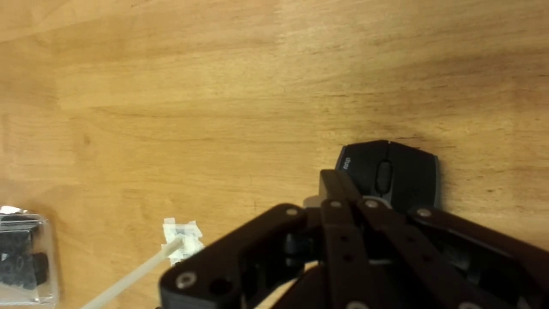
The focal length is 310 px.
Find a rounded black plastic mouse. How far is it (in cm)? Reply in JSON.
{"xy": [410, 173], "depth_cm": 18.4}
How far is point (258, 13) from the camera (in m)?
0.222
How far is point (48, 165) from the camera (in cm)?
34.3
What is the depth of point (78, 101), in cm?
30.9
